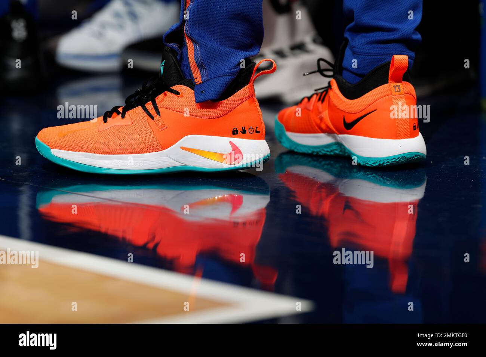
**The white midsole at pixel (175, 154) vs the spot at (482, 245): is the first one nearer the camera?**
No

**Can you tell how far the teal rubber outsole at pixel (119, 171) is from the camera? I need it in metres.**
1.175

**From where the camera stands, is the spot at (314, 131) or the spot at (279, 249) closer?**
spot at (279, 249)

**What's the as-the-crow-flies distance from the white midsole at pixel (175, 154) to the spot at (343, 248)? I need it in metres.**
0.332

